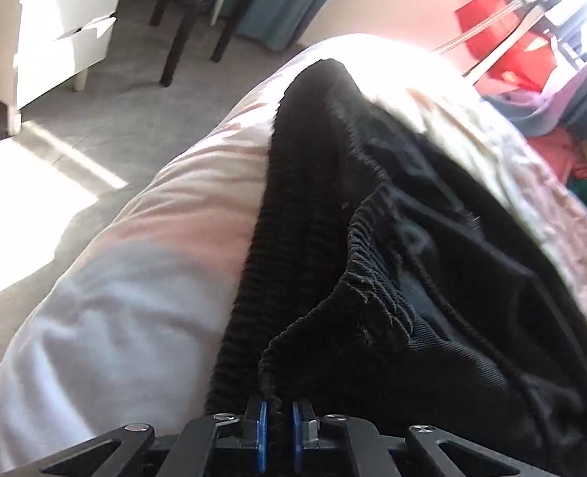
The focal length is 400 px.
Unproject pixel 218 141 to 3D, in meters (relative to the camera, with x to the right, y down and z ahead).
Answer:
(-0.058, -0.078, 0.308)

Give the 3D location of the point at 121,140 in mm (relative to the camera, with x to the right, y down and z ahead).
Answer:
(-488, -299, 1068)

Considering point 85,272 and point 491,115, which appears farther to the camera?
point 491,115

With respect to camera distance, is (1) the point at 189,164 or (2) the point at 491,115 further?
(2) the point at 491,115

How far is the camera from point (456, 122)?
475 mm

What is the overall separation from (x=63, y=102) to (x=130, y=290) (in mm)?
1174

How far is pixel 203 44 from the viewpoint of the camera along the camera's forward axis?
1549mm

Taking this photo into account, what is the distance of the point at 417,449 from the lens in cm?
8.0

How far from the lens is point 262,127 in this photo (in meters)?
0.318

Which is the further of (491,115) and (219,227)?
(491,115)

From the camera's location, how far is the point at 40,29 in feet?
2.398

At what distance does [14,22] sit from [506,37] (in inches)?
53.85

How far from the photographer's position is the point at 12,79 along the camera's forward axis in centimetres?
76.2

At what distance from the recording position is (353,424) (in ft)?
0.301

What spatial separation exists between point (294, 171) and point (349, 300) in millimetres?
107

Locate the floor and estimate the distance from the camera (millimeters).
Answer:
(6, 199), 798 millimeters

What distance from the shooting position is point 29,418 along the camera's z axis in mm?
127

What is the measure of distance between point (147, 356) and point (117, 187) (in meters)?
0.915
